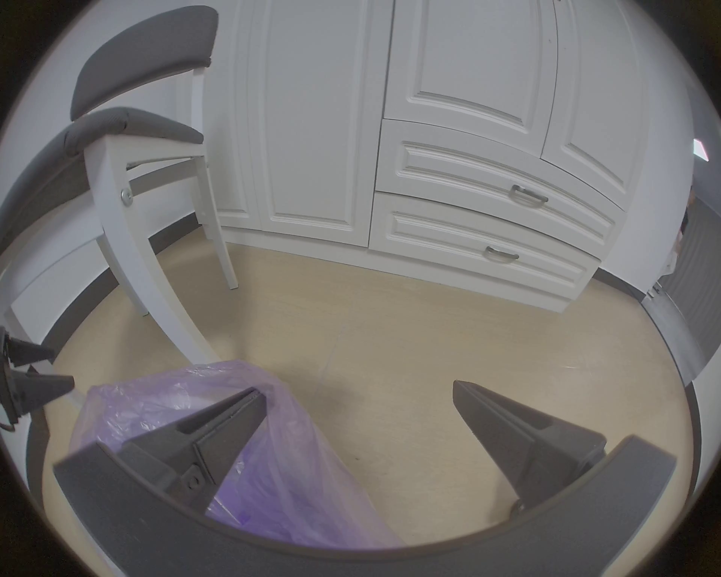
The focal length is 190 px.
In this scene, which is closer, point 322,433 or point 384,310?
point 322,433

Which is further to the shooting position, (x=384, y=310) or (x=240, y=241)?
(x=240, y=241)

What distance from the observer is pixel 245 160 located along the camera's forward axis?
0.496m

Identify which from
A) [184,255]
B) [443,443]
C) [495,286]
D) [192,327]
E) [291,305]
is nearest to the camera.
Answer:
[192,327]

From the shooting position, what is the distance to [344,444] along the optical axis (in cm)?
27.6

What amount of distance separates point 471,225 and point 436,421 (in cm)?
47.9

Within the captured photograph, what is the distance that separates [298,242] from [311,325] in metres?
0.340

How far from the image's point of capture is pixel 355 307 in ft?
1.726

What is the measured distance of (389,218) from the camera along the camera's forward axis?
527 mm

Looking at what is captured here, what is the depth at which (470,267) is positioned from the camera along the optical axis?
1.808 feet

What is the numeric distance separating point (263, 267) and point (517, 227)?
2.629ft

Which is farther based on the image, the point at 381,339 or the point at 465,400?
the point at 381,339

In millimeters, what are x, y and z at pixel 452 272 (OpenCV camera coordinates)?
(298, -54, 591)

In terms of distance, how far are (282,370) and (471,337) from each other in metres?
0.468

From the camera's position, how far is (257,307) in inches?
19.53

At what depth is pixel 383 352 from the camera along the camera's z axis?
16.74 inches

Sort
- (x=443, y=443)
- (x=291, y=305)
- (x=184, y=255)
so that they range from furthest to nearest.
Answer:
(x=184, y=255), (x=291, y=305), (x=443, y=443)

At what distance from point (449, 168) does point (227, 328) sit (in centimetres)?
67.4

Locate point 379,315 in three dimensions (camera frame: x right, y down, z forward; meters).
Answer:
(0.051, 0.070, 0.509)

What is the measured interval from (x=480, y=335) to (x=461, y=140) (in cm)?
49.2

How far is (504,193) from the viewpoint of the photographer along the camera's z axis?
15.23 inches

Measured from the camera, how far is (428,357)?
0.419 m

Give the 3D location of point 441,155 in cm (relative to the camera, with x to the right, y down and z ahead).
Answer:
(19.3, -31.3, 38.2)
